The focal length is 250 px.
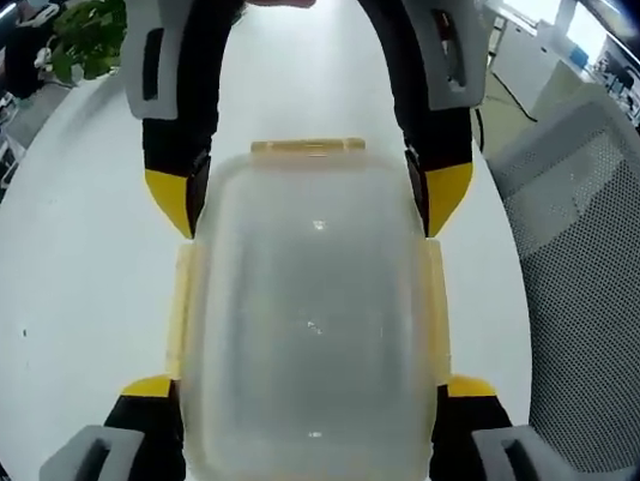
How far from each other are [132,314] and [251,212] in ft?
0.47

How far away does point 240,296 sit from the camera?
0.14 m

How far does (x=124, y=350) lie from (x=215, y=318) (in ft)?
0.40

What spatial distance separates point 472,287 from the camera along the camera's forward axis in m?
0.17

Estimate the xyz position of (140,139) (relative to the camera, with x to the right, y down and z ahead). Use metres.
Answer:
(-0.244, -0.144, 0.264)

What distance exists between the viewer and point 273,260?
0.476ft

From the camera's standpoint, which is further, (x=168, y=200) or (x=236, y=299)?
(x=236, y=299)

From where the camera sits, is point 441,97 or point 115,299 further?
point 115,299

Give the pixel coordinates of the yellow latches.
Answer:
(308, 146)

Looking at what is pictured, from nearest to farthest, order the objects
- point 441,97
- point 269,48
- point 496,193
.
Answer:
point 441,97 < point 496,193 < point 269,48

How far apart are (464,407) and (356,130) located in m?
0.25

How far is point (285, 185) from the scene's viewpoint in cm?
16.0

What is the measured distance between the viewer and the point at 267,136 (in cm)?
24.4

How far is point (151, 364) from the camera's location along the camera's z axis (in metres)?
0.15

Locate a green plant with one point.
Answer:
[86, 29]

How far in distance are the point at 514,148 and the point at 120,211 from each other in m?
0.42

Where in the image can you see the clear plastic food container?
(308, 330)

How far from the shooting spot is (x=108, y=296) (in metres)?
0.18

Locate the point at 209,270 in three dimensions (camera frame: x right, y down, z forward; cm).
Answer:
(-6.8, 1.7, 14.4)

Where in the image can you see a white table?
(74,245)

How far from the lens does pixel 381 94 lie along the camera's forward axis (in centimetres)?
27.4
